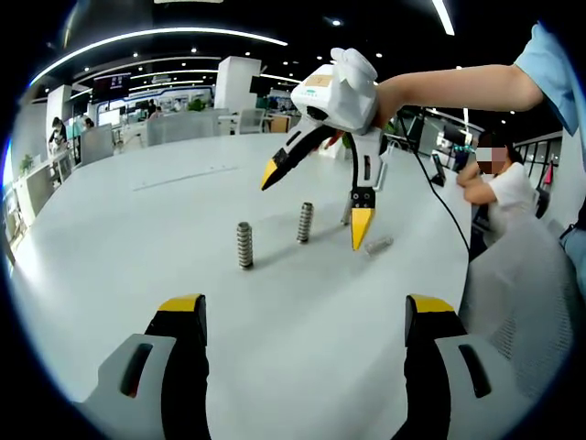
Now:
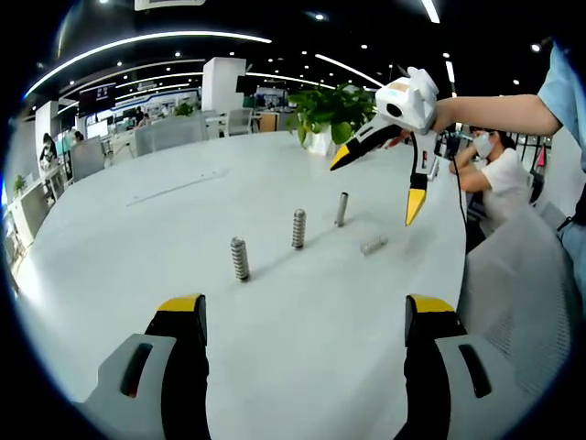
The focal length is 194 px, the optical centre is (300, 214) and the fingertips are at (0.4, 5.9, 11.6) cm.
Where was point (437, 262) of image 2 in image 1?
[439, 266]
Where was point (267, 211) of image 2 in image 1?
[274, 205]
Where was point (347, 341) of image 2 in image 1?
[347, 337]
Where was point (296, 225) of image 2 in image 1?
[303, 217]
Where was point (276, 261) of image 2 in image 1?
[281, 253]
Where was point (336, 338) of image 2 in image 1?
[336, 334]
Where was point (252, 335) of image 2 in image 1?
[252, 324]
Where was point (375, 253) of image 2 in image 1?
[380, 252]
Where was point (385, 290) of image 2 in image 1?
[387, 290]
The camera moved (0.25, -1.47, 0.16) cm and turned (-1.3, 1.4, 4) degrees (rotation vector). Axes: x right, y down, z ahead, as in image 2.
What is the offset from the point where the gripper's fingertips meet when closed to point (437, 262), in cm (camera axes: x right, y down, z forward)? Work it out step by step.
Match in image 1: (439, 266)
Lens distortion: too large to triangulate
Depth by eye ≈ 24.5 cm
Right of the camera ≈ 21.7 cm
Down from the camera ≈ 7.6 cm
Offset = (right, down, depth) − fingertips = (21.7, 7.6, 24.5) − (0.4, 5.9, 11.6) = (21.3, 1.7, 12.9) cm
Would the fingertips close on that exact spot? no
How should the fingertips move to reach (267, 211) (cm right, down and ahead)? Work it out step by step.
Match in image 1: (274, 205)
Lens distortion: small
Without the rotation = (274, 205) rotated by (1.3, -1.4, -4) degrees = (268, 203)
Disparity in y = 203 − 211 = -8 px, too small to triangulate
Depth by eye ≈ 34.5 cm
Right of the camera = (x − centre x) × depth ÷ focal length = (267 − 300) × 34.5 ÷ 194 = -5.9 cm
Down from the camera = (y − centre y) × depth ÷ focal length = (211 − 214) × 34.5 ÷ 194 = -0.5 cm
Offset = (right, down, depth) − fingertips = (-5.9, -0.5, 34.5) − (0.4, 5.9, 11.6) = (-6.3, -6.4, 22.9) cm
Would the fingertips close on that exact spot? no
